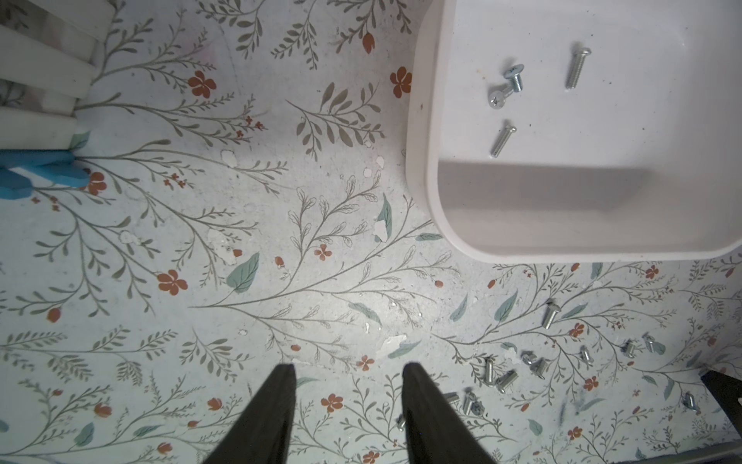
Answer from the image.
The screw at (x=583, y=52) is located 9.6 inches from the end effector's fingertips.
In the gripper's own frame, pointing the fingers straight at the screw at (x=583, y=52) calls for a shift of 6.2 inches right and 4.3 inches up.
